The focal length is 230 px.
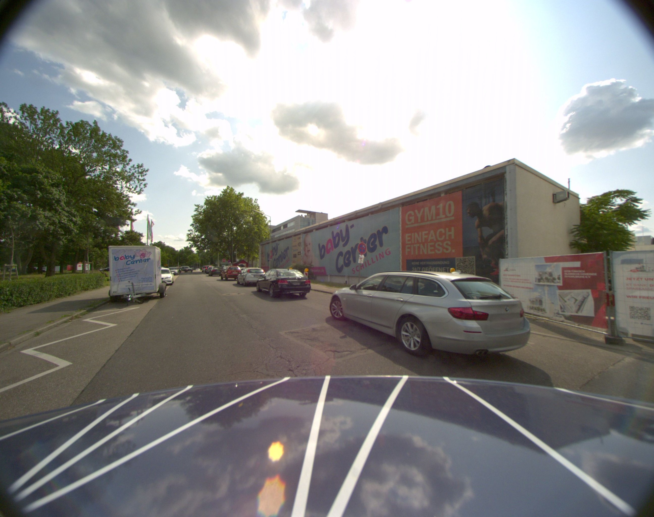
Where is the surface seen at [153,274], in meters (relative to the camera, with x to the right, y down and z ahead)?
(-7.91, 0.62, 10.37)

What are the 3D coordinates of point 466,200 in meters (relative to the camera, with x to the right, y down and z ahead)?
(8.77, -3.84, 14.62)

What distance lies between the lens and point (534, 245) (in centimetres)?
1307

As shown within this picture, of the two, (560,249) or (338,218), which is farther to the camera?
(338,218)

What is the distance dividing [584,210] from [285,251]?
36.2 meters

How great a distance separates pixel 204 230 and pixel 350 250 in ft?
135

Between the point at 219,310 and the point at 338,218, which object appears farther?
the point at 338,218

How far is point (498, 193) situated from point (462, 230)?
2.71m

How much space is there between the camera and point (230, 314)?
315 inches

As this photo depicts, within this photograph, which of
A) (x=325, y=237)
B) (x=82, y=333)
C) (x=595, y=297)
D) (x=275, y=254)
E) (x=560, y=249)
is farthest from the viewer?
(x=275, y=254)

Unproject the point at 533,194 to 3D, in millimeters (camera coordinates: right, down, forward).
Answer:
(11808, -3830, 13209)

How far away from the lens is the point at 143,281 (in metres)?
10.2

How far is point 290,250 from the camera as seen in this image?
1549 inches

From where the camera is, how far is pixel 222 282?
2214cm

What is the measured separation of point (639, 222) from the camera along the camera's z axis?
642 inches

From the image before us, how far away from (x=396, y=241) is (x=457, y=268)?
18.1 ft

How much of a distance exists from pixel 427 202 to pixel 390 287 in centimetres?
1426

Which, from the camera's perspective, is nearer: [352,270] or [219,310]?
[219,310]

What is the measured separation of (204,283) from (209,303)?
1212 centimetres

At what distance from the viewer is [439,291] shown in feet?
12.4

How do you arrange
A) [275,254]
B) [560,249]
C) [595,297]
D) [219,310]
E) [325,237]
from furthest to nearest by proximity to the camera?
[275,254]
[325,237]
[560,249]
[219,310]
[595,297]

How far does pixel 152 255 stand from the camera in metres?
10.4

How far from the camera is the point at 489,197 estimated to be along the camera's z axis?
1345 centimetres
